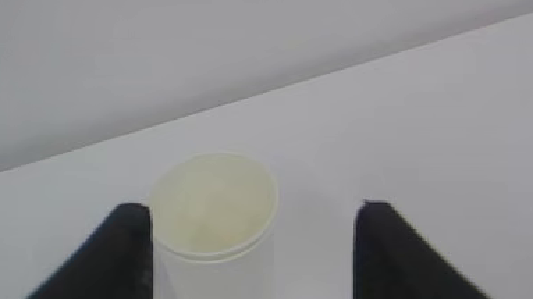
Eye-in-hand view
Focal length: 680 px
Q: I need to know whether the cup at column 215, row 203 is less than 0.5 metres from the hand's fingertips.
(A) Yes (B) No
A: (A) Yes
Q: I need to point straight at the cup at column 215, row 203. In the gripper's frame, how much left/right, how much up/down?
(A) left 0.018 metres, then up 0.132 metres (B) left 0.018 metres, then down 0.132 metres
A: (B) left 0.018 metres, then down 0.132 metres
